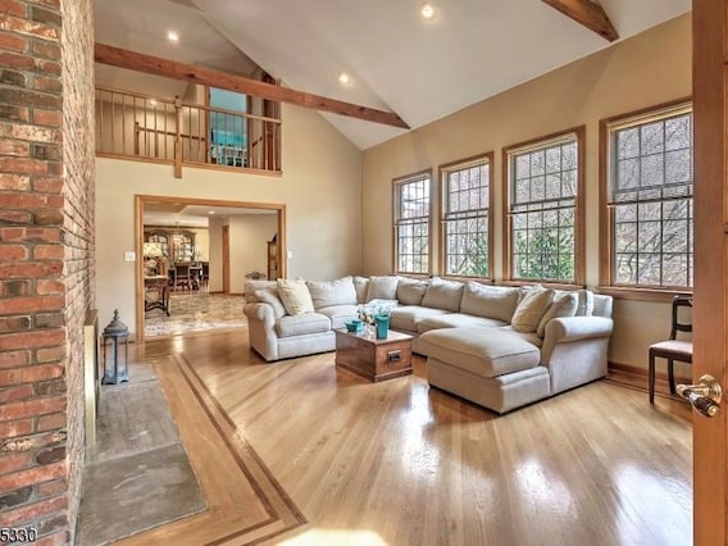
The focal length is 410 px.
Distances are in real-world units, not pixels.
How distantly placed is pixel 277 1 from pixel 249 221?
21.5 feet

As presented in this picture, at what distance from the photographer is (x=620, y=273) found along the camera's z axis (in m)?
3.91

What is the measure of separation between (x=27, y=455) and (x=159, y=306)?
23.8ft

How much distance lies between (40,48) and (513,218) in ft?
14.9

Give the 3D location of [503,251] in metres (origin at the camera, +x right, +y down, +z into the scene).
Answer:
(1.73, -0.26, 5.02)

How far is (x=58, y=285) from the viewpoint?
1528mm

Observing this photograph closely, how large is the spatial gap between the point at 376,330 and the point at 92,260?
2.78 meters

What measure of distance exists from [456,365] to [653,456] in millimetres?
1347

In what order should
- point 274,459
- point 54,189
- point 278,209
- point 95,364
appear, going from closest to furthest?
point 54,189, point 274,459, point 95,364, point 278,209

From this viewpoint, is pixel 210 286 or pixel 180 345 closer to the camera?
pixel 180 345

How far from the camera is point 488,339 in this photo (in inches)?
126

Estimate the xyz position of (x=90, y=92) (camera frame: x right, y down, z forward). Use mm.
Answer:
(-2231, -1473, 3438)

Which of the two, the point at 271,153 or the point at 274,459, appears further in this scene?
the point at 271,153

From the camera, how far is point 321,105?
594cm

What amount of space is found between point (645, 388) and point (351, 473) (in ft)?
9.15

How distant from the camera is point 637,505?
1.88 metres

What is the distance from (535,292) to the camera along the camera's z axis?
12.7 feet

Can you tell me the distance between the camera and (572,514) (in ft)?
6.03

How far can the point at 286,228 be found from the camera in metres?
7.12

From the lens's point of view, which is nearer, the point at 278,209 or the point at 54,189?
the point at 54,189

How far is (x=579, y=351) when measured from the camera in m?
3.49

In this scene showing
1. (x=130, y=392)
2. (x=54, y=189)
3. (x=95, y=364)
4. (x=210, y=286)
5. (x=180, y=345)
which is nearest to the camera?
(x=54, y=189)

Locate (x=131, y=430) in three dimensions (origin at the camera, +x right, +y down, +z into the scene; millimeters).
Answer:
(-1560, 1056, 2820)
